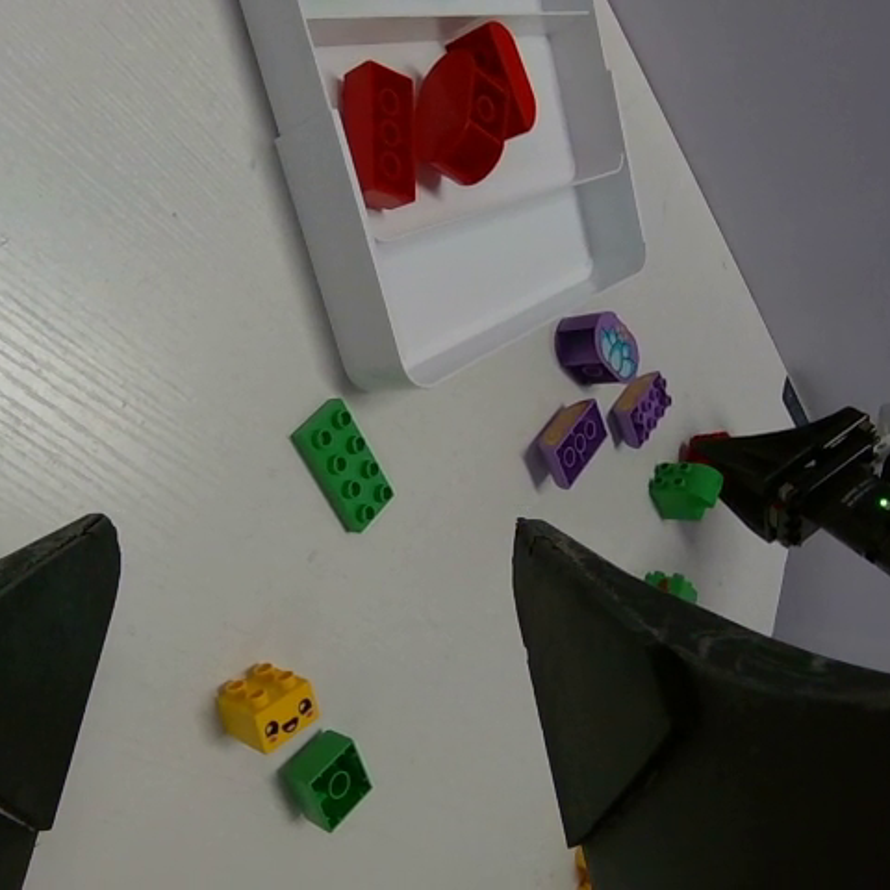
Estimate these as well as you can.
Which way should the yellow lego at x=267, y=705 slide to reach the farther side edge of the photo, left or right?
right
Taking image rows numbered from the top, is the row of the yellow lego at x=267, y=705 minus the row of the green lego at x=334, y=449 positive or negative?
positive
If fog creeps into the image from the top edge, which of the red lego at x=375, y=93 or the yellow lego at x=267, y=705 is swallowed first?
the red lego
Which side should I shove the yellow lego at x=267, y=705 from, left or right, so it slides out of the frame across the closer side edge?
right
